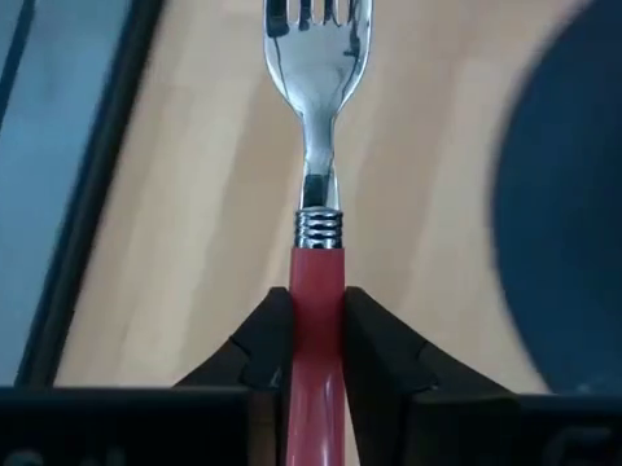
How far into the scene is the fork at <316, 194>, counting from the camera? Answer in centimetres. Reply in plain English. Depth: 10.5 cm.
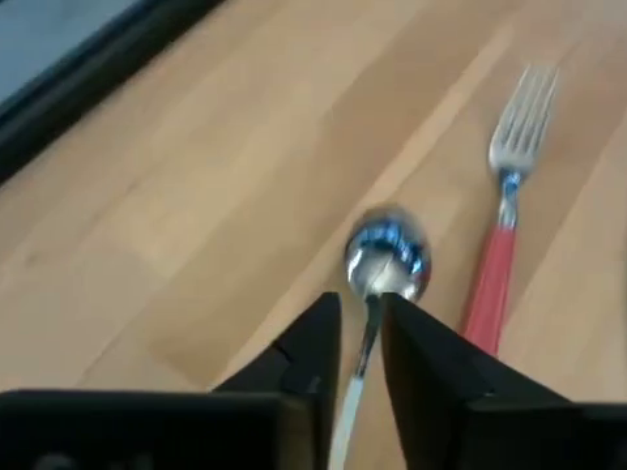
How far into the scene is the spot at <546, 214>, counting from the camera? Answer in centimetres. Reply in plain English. Depth: 23.9 cm.
